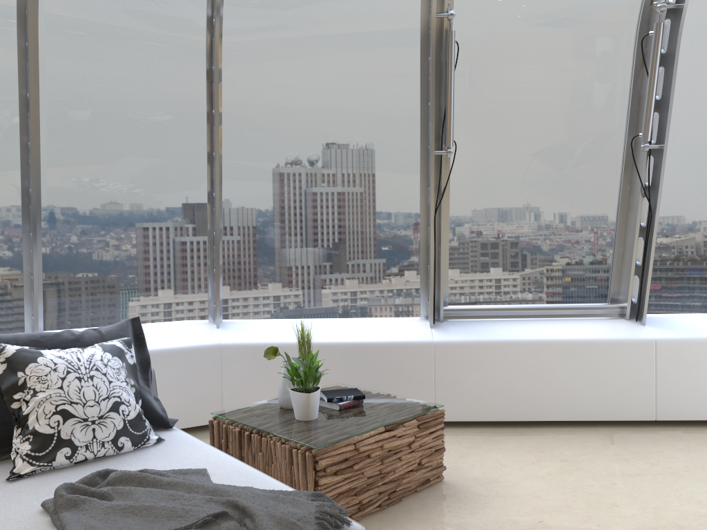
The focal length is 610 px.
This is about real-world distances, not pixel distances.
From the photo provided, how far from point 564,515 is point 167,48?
3730 mm

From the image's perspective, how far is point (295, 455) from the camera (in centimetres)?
282

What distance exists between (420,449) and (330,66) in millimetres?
2658

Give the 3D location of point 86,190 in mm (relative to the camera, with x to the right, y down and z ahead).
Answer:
(-1835, -510, 4210)

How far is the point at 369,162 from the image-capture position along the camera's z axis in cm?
451

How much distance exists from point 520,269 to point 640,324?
94 centimetres

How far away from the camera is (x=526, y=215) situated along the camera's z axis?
458 centimetres

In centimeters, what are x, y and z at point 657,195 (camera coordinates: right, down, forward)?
(208, -47, 418)

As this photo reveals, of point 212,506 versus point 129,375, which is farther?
point 129,375

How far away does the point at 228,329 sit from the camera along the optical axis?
466 cm

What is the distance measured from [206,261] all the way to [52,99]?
1.56 meters

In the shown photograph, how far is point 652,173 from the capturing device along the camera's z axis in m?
4.41

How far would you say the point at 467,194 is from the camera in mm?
4557

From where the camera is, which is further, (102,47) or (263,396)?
(263,396)

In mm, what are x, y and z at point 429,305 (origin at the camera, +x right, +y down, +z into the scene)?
(566, 300, 4541)

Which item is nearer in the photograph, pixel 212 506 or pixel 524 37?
pixel 212 506

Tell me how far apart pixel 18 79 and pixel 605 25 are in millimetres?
3829

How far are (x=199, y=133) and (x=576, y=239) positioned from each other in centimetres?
292

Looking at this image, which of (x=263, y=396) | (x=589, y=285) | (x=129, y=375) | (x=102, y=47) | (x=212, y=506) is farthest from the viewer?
(x=589, y=285)

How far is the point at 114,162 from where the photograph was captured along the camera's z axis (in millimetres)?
4238

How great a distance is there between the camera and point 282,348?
174 inches

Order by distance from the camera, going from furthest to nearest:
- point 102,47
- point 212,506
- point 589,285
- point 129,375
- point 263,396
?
point 589,285, point 263,396, point 102,47, point 129,375, point 212,506

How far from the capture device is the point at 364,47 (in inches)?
168
